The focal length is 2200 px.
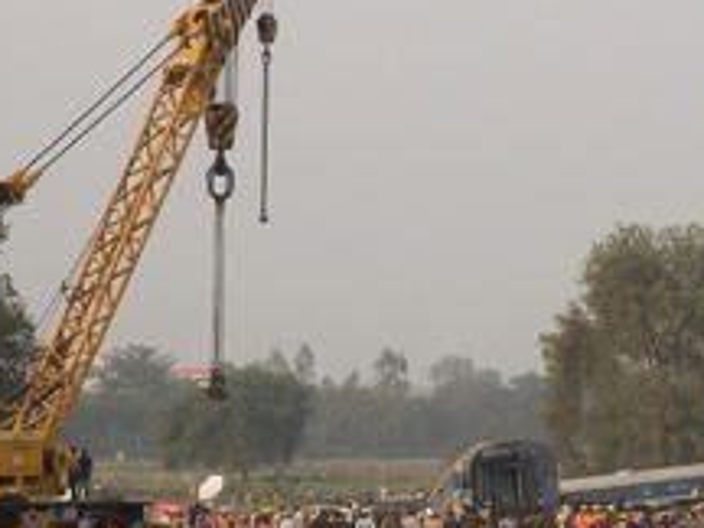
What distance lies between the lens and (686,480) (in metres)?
74.4

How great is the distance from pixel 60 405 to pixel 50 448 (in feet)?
24.2

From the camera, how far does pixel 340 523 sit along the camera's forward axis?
49795mm

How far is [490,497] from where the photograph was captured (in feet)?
197

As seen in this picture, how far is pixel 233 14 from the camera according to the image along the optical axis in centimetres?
6282

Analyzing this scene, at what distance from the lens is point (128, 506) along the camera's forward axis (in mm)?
51336

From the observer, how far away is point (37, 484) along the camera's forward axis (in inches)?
2119

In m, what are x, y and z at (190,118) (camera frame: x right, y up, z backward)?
(-4.30, 4.00, -62.80)

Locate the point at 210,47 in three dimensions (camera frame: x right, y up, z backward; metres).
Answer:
(-3.77, 5.98, -62.70)

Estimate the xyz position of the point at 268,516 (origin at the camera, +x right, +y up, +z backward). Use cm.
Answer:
(-177, -568, -5104)

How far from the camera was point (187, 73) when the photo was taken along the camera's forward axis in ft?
206

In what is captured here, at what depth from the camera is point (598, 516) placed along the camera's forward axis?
5060cm

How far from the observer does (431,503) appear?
220ft
